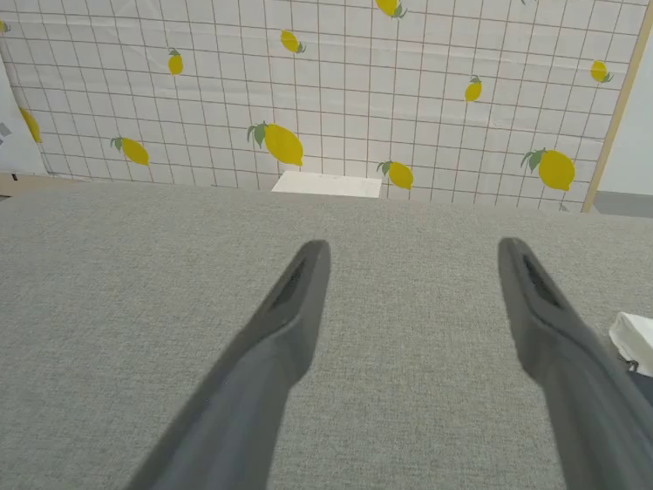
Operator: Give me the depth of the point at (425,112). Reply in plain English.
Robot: The point at (425,112) sits 810 mm from the camera.
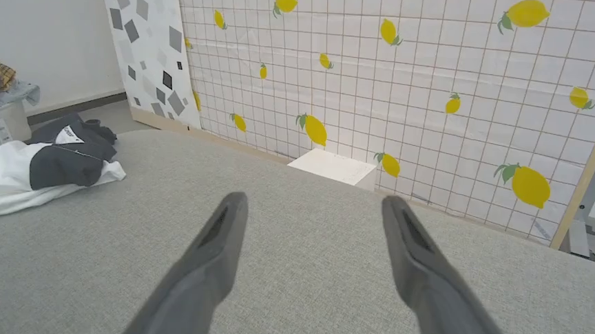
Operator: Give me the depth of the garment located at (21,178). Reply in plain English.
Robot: The garment located at (21,178) sits 394 mm from the camera.
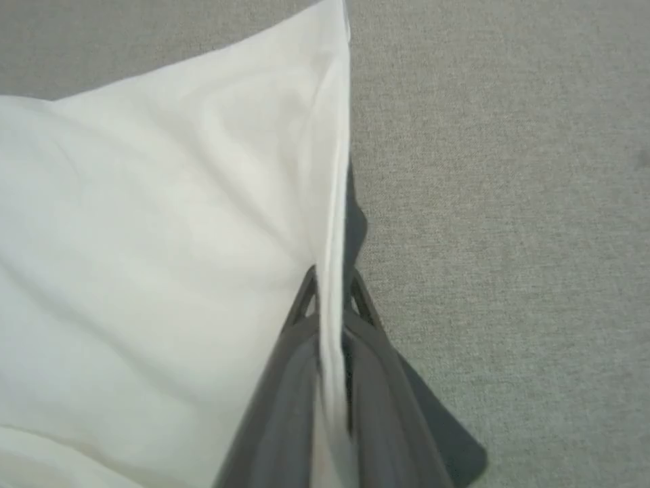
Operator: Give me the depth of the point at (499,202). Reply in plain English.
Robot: The point at (499,202) sits 149 mm from the camera.
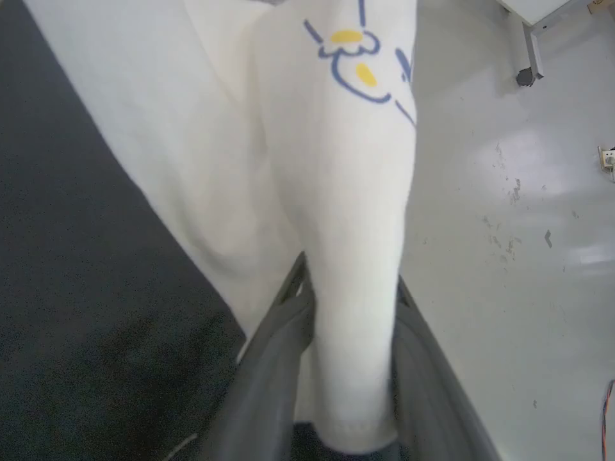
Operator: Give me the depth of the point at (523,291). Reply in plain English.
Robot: The point at (523,291) sits 747 mm from the camera.
